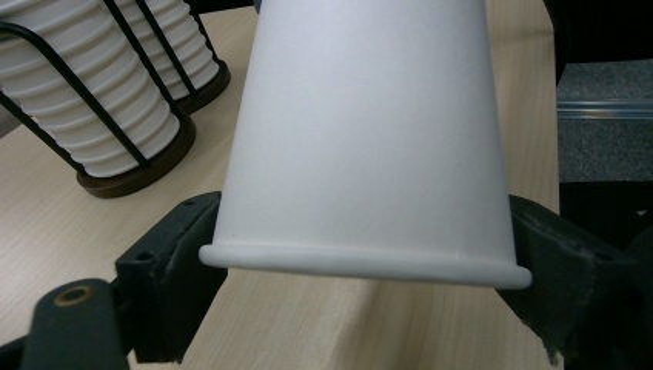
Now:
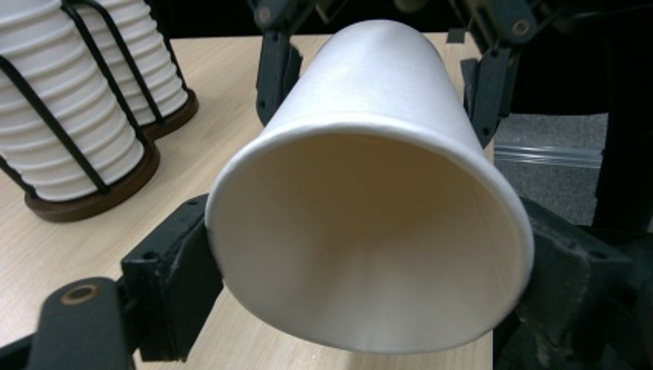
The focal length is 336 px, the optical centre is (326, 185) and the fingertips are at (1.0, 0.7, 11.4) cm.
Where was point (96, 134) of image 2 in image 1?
[132, 109]
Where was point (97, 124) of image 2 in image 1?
[132, 98]
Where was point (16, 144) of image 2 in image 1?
[61, 122]
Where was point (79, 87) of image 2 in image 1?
[111, 61]
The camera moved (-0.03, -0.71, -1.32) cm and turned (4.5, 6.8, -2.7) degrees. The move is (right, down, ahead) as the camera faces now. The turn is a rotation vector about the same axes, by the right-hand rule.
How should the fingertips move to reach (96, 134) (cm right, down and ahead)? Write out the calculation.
Match in image 1: (132, 109)
Lens distortion: small
Without the rotation = (132, 109) rotated by (-4.5, -6.8, 2.7) degrees = (82, 121)
Disparity in x = 82 - 96 = -14 px
Pixels from centre = 82 - 326 = -244 px
Depth = (focal length × move right - pixels from centre × move ahead) / disparity = (336 × (-0.03) - (-244) × (-1.32)) / (-14) = (-10.08 - 322.08) / (-14) = -332.16 / (-14) = 23.7 cm
Right of the camera ≈ -16.5 cm
Down from the camera ≈ -3.6 cm
Offset = (right, down, depth) - fingertips = (-16.5, -3.6, 23.7) - (1.0, 0.7, 11.4) = (-17.5, -4.3, 12.3) cm
Is that point where the fingertips would close? no
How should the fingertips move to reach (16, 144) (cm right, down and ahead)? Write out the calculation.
Match in image 1: (61, 122)
Lens distortion: small
Without the rotation = (61, 122) rotated by (-4.5, -6.8, 2.7) degrees = (-3, 129)
Disparity in x = -3 - 16 = -19 px
Pixels from centre = -3 - 326 = -329 px
Depth = (focal length × move right - pixels from centre × move ahead) / disparity = (336 × (-0.03) - (-329) × (-1.32)) / (-19) = (-10.08 - 434.28) / (-19) = -444.36 / (-19) = 23.4 cm
Right of the camera ≈ -21.9 cm
Down from the camera ≈ -2.9 cm
Offset = (right, down, depth) - fingertips = (-21.9, -2.9, 23.4) - (1.0, 0.7, 11.4) = (-22.9, -3.6, 12.0) cm
Is that point where the fingertips would close? no
